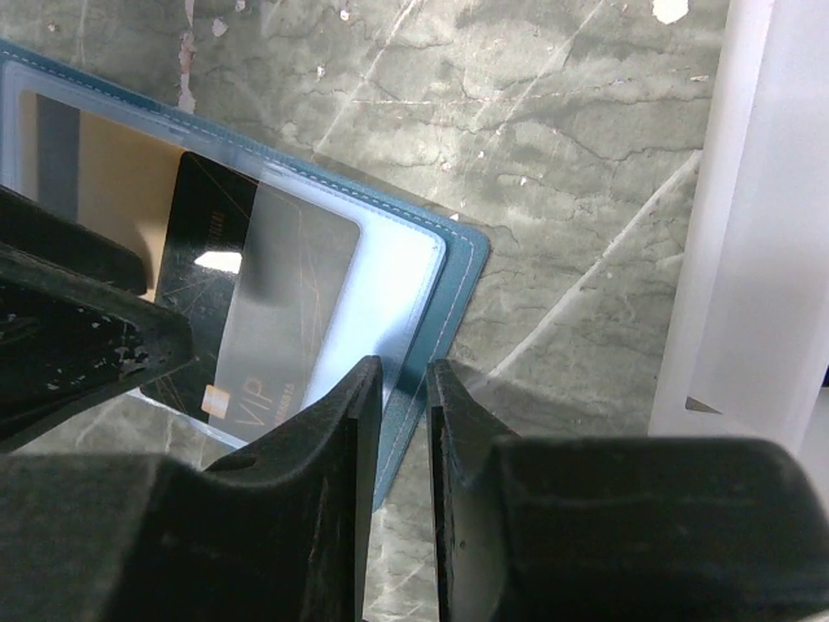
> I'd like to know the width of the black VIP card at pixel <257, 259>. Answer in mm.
approximately 55 millimeters
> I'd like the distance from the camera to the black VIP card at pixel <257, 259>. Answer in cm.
approximately 14.8 centimeters
